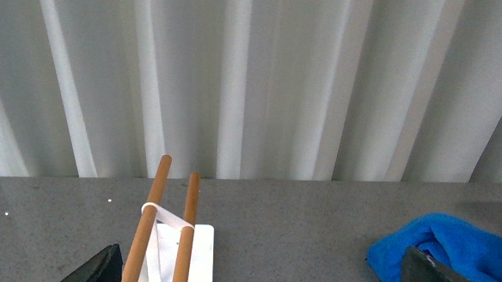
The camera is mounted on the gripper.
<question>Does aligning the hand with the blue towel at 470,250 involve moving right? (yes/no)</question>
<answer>yes</answer>
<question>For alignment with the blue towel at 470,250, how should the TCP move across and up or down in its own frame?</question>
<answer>0.267 m right, 0.185 m down</answer>
